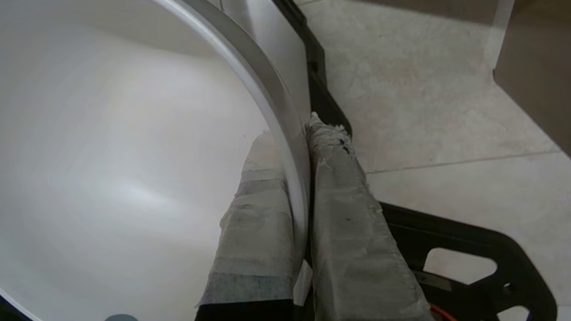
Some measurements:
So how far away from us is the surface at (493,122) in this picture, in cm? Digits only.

75

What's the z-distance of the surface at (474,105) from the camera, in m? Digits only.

0.75

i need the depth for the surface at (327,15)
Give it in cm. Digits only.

73

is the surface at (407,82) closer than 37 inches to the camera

yes

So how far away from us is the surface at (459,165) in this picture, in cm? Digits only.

80

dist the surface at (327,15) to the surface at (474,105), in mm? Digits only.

298

